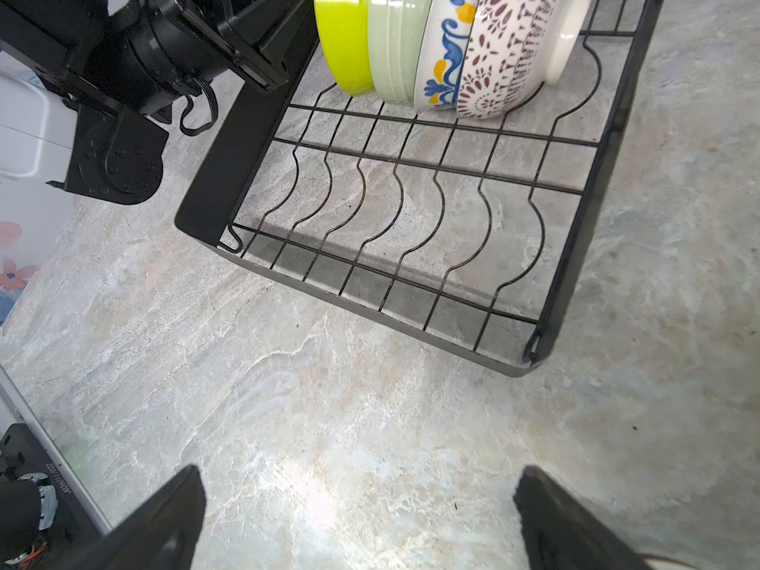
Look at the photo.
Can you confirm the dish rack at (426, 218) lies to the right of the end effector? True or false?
True
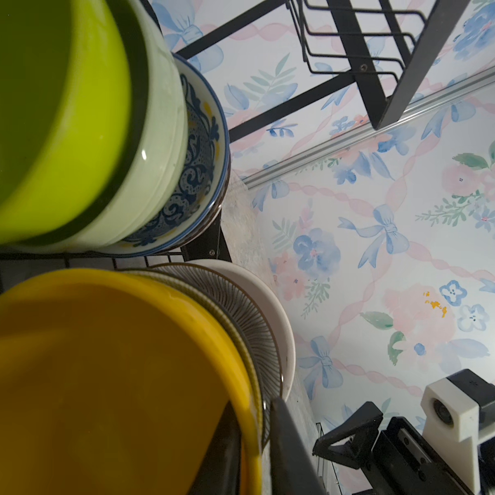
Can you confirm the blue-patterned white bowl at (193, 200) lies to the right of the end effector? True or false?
False
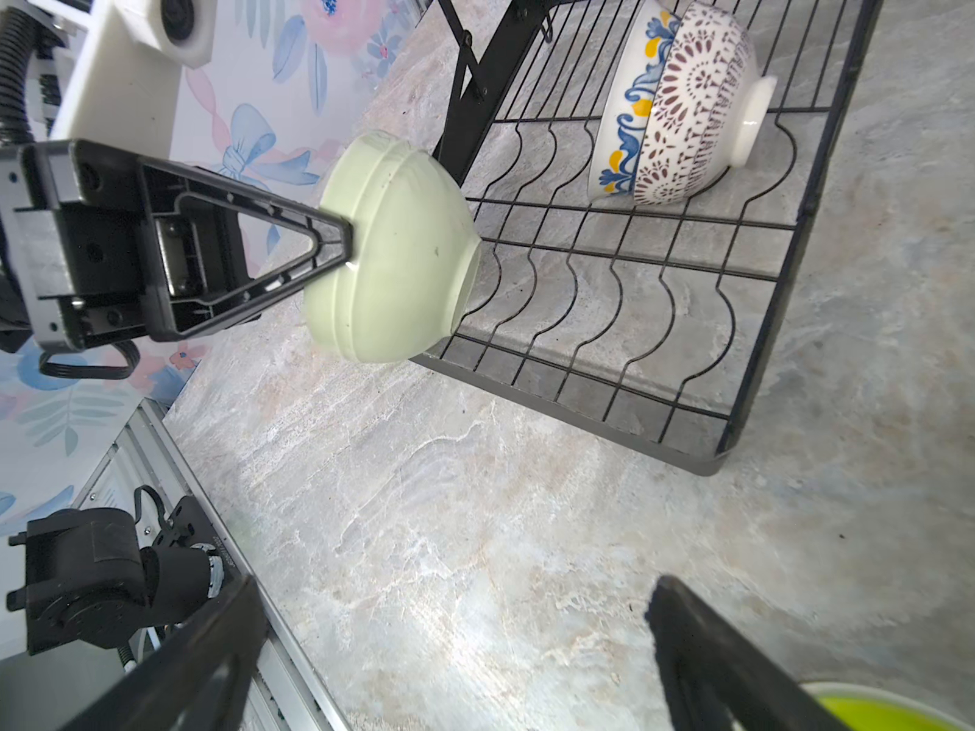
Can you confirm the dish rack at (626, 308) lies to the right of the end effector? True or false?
True
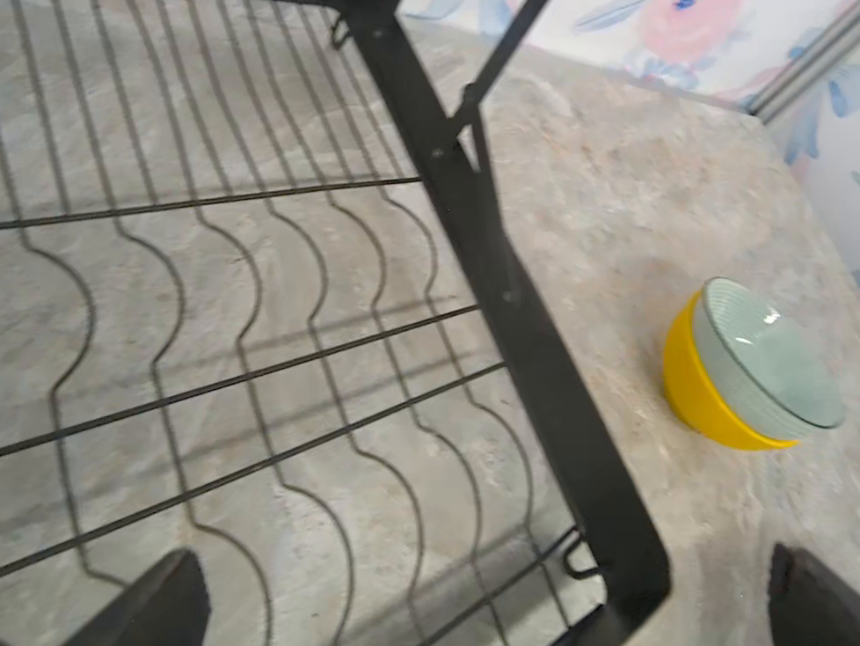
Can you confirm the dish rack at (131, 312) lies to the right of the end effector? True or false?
False
